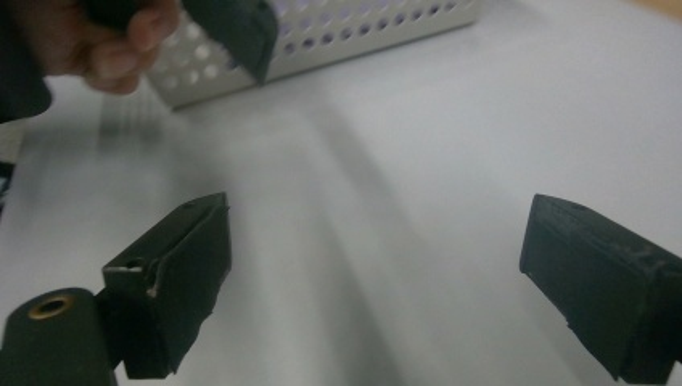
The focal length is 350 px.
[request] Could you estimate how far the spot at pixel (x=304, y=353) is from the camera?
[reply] 15.5 cm
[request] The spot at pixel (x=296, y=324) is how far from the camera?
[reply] 16.4 cm
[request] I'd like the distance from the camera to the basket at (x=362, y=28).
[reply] 26.7 cm
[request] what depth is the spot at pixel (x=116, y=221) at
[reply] 21.6 cm
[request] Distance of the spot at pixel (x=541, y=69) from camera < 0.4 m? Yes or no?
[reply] yes
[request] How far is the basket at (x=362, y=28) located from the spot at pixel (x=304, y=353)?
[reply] 22.9 cm
